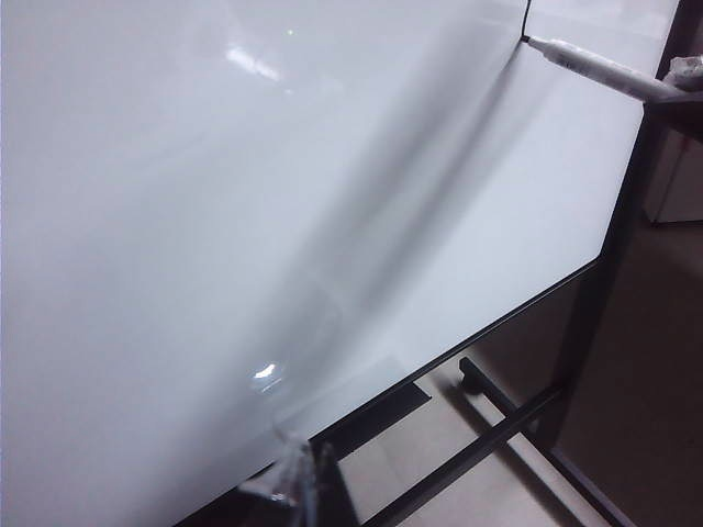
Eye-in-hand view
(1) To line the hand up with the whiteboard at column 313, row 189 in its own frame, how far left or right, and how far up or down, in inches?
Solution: left 1.0 in, then down 1.7 in
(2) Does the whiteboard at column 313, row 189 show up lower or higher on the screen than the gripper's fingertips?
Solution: higher
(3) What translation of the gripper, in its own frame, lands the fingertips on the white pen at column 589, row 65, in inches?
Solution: right 6.3 in, then up 1.3 in, then forward 11.7 in
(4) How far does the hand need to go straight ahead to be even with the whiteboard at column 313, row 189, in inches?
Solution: 10.4 in
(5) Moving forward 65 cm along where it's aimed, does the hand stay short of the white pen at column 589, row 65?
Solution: no
